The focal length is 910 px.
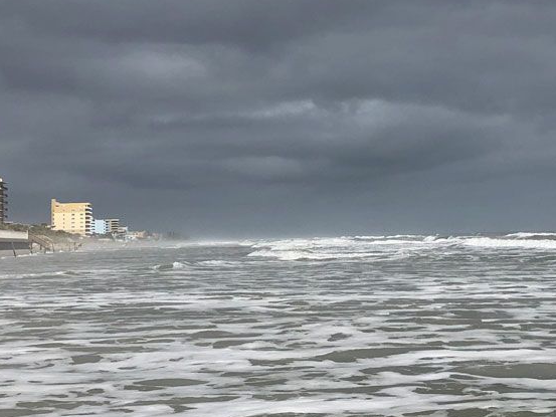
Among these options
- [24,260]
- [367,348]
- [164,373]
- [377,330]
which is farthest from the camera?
[24,260]

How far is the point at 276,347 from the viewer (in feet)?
41.9

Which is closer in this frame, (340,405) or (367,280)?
(340,405)

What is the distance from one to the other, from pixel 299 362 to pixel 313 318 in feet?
19.4

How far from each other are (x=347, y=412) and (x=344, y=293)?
15931mm

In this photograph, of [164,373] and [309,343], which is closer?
[164,373]

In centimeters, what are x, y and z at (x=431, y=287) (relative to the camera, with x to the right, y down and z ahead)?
(439, 226, 2580)

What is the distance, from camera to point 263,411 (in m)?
8.19

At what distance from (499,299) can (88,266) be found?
35800 millimetres

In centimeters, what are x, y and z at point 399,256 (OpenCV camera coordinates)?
(833, 328, 6179)

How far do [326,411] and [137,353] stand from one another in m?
4.82

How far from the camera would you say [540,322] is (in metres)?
15.5

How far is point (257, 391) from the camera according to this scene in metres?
9.25

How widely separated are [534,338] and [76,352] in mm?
6474

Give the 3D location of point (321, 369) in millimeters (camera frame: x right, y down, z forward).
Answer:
(510, 1866, 10644)

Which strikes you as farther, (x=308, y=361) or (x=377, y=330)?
(x=377, y=330)

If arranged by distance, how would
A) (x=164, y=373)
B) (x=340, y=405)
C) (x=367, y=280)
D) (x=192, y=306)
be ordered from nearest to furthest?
(x=340, y=405) → (x=164, y=373) → (x=192, y=306) → (x=367, y=280)

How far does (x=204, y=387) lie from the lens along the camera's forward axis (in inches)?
376

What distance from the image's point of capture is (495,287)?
25060mm

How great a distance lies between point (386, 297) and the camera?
22.2 meters

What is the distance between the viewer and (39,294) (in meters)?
25.8

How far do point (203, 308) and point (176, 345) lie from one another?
645 centimetres

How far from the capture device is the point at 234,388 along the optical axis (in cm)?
946
